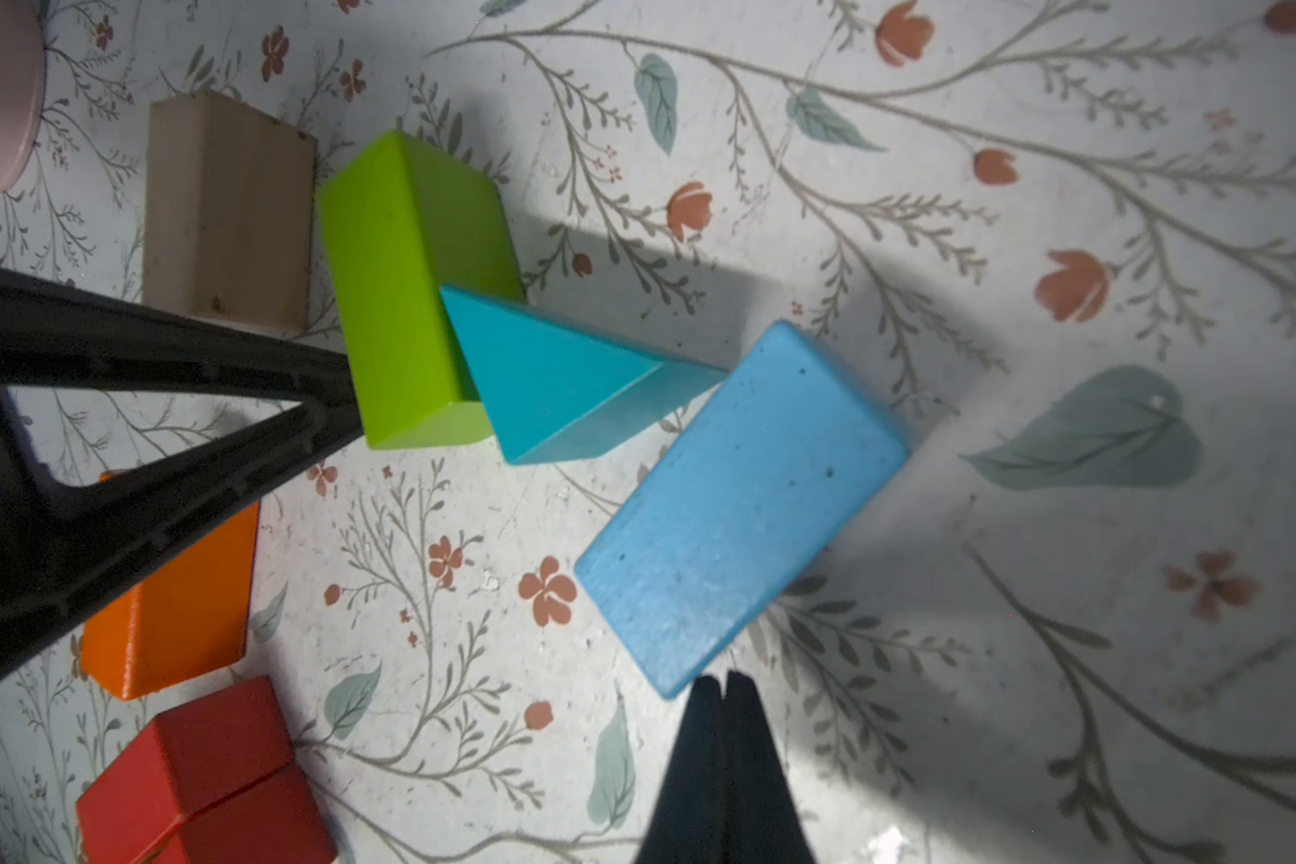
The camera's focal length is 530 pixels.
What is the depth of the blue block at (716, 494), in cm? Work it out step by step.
Actual size: about 2.8 cm
Edges: (670, 449), (798, 573)
Apparent size = sqrt((798 - 670)^2 + (573 - 449)^2) = 178 px
Depth = focal length * actual size / apparent size = 530 * 2.8 / 178 = 8.3 cm
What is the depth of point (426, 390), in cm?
11.0
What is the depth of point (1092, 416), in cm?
9.2
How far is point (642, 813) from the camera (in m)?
0.123
